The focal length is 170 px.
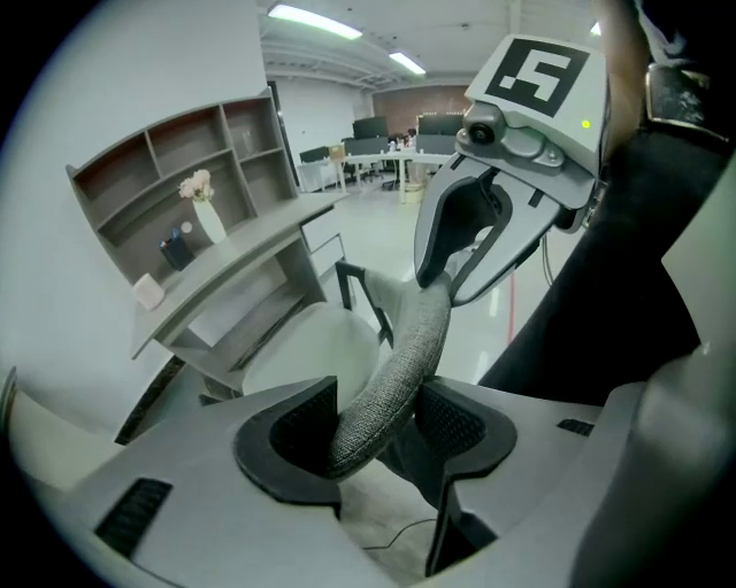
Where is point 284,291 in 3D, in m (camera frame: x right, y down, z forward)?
(-0.493, -0.016, 0.935)

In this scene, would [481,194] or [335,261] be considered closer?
[481,194]

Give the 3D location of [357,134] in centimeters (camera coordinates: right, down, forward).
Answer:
(-21.8, -250.3, 216.2)

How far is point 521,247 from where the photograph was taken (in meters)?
0.080

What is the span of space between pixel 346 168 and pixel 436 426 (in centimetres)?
415.9

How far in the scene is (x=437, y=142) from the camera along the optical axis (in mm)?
1669

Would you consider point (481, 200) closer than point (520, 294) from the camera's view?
Yes

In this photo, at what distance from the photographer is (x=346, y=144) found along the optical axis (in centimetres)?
225.2

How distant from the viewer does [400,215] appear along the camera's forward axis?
2218mm

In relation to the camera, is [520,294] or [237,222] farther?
[520,294]

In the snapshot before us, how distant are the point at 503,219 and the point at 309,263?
2.460 feet

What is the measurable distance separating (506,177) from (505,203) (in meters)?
0.018

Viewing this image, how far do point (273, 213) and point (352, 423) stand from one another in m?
0.867

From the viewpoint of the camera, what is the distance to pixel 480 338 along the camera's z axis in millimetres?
910

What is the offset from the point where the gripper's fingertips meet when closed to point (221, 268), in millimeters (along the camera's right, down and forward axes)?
(-436, -127, 296)

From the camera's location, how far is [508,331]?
2.958 ft

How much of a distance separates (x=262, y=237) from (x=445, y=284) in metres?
0.594

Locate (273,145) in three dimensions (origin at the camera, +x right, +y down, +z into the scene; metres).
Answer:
(-0.484, -0.739, 0.636)

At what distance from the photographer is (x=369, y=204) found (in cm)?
262.2

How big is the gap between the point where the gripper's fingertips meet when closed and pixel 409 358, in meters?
0.021

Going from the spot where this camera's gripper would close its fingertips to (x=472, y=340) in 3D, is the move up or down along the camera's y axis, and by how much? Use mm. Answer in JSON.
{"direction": "down", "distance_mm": 217}

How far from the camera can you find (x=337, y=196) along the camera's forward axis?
2.374 feet

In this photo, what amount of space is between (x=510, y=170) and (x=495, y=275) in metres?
0.067

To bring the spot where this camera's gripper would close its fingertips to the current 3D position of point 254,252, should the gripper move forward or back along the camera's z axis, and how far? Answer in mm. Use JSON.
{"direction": "forward", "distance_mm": 390}

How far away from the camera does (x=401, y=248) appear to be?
166.2 centimetres

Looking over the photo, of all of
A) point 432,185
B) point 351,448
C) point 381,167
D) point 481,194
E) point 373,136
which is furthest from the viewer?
point 381,167

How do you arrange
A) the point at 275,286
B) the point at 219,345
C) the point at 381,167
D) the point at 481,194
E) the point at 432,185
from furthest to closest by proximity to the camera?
1. the point at 381,167
2. the point at 275,286
3. the point at 219,345
4. the point at 432,185
5. the point at 481,194
